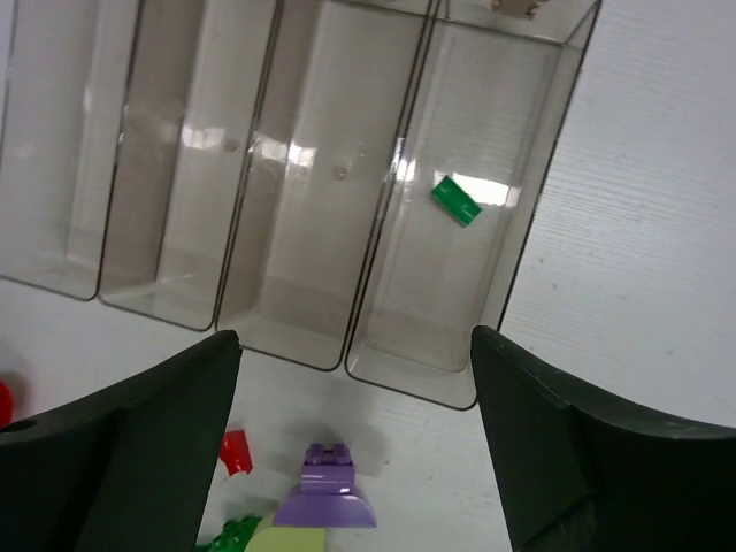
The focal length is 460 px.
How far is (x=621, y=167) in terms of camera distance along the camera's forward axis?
0.282 metres

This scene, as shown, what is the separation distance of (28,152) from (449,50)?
0.312 meters

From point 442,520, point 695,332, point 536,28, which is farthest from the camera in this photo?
point 442,520

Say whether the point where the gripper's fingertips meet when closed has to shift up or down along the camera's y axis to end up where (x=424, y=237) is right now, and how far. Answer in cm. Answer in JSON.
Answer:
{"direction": "up", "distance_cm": 4.7}

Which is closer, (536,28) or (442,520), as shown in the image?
(536,28)

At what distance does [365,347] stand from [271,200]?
0.396ft

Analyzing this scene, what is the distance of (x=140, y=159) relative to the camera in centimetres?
27.9

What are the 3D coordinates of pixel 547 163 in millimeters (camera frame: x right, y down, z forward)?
(98, -64, 249)

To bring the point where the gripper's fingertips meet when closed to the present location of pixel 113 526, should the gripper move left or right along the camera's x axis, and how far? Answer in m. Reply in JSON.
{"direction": "left", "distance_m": 0.039}

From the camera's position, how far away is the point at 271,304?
323mm

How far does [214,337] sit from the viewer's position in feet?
0.440

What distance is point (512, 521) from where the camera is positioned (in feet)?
0.360

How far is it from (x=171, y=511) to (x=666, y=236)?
12.02 inches

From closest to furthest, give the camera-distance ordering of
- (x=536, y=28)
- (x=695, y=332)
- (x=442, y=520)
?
(x=536, y=28) < (x=695, y=332) < (x=442, y=520)

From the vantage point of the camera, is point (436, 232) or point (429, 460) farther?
point (429, 460)

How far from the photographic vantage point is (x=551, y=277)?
0.971 ft

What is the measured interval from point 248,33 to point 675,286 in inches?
12.74

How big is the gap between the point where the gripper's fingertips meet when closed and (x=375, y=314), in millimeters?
166

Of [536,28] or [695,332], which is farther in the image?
[695,332]

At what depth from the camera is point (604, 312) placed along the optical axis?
0.966ft

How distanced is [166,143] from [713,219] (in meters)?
0.355

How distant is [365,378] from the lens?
322 mm

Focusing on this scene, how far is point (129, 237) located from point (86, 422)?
24.7cm

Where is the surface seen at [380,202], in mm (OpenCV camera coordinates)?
(6, -51, 304)

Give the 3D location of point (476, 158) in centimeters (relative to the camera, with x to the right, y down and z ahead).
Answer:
(6.8, -7.8, 29.2)

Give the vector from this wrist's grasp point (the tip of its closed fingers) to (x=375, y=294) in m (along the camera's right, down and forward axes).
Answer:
(0.009, -0.008, 0.163)

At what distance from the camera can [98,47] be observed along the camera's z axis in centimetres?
31.6
